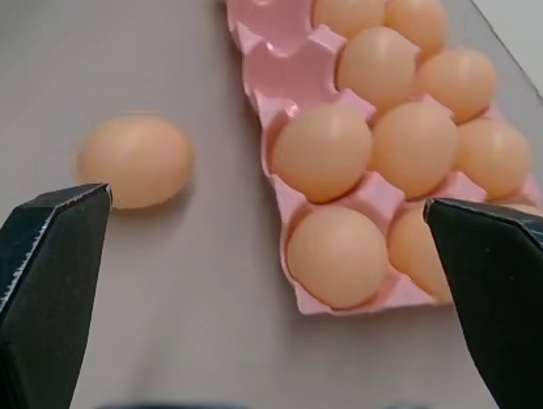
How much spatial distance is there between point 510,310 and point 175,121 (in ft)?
0.667

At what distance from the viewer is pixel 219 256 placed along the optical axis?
22.4cm

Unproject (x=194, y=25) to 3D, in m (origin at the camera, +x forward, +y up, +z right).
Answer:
(0.299, 0.106, -0.046)

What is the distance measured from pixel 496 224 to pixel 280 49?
22.7cm

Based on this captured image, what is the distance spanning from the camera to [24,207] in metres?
0.074

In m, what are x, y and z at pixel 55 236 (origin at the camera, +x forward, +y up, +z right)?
(0.071, -0.004, -0.030)

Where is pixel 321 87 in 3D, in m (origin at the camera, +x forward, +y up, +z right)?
(0.265, 0.060, 0.025)

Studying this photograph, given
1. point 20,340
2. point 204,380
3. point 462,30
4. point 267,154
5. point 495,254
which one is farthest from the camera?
point 462,30

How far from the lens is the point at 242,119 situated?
27.2 cm

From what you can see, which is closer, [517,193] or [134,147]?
[134,147]

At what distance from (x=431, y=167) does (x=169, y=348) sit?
137 millimetres

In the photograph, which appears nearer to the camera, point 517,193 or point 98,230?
point 98,230

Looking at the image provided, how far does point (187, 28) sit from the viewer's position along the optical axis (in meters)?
0.296

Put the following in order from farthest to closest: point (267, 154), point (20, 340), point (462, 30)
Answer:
point (462, 30) → point (267, 154) → point (20, 340)

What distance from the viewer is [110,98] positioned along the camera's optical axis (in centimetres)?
24.9

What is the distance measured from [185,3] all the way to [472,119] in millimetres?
180

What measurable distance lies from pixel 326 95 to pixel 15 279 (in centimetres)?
21.9

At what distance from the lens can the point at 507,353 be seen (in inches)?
3.18

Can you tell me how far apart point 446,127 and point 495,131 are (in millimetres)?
30

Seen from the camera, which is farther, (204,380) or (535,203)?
(535,203)

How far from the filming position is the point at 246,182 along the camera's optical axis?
25.0 cm

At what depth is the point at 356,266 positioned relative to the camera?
197 mm

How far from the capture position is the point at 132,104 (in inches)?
9.91
